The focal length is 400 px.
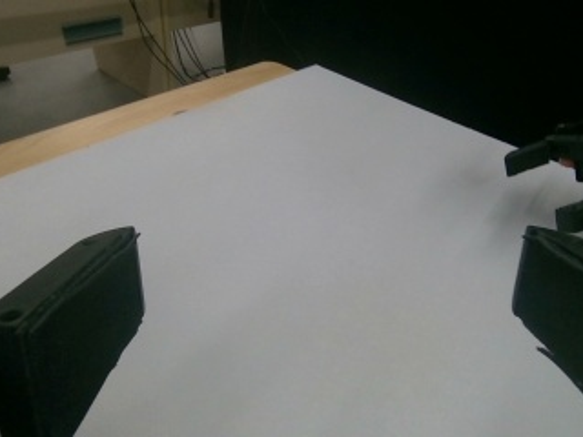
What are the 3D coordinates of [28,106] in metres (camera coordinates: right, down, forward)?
(-1.104, -0.471, 1.632)

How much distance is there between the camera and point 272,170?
0.422 meters

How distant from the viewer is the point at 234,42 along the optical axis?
58.41 inches

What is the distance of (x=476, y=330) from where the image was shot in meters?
0.296

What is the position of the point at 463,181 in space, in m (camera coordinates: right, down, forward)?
(0.194, -0.042, 0.446)

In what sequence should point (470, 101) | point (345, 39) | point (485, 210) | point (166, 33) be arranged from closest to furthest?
point (485, 210) < point (470, 101) < point (345, 39) < point (166, 33)

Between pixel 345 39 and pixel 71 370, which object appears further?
pixel 345 39

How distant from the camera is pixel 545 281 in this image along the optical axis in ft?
0.269

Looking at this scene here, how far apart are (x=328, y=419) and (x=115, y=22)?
5.113 ft

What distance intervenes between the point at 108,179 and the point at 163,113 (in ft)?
0.577

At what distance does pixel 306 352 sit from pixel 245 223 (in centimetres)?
13.5

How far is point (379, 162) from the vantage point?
456mm

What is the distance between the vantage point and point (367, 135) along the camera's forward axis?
1.637 feet

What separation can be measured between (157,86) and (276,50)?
694mm

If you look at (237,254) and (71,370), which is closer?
(71,370)

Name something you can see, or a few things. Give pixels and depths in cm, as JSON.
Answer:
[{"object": "sheet", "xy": [292, 226], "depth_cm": 36.0}]

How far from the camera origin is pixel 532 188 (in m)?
0.449

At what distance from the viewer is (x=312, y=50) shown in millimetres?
1142
